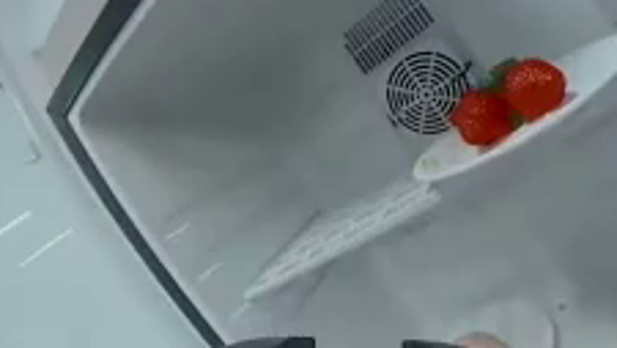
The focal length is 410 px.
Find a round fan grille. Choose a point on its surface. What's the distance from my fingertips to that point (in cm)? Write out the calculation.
Where the fingertips would meet: at (334, 341), depth ≈ 10.7 cm
Round fan grille: at (423, 83), depth ≈ 39.0 cm
Ahead = object depth - fingertip depth = 39.0 - 10.7 = 28.3 cm
Right of the fingertips ≈ 6.8 cm
Down from the fingertips ≈ -11.4 cm
Straight-line distance = √(ahead² + right² + down²) = √(28.3² + 6.8² + (-11.4)²) = 31.3 cm
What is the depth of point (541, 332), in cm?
35.8
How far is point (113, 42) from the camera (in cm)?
24.0
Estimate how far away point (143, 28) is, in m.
0.236
